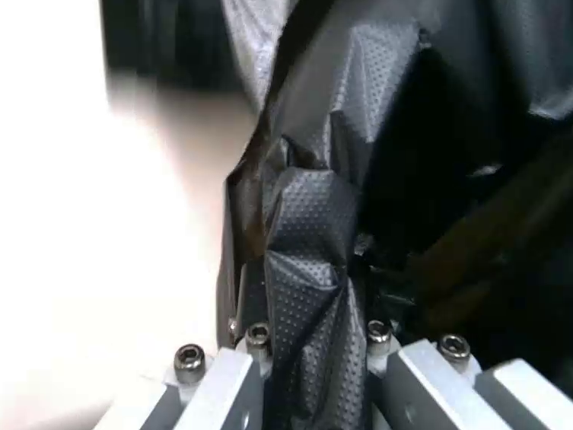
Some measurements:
the spot at (63, 133) z distance from camera: 14.6 inches
farther one between the spot at (103, 291) and the spot at (18, 52): the spot at (103, 291)
the spot at (133, 180) z distance from camera: 16.3 inches
the spot at (49, 127) depth: 14.4 inches
est. distance the spot at (103, 291) to the spot at (63, 133): 5.5 inches
distance from camera to the spot at (39, 187): 14.4 inches
